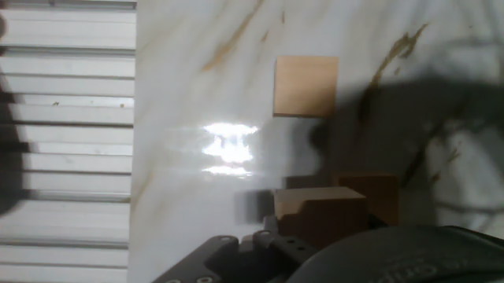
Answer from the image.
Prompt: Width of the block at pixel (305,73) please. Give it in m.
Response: About 0.049 m

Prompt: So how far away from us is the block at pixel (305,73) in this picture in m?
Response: About 0.290 m

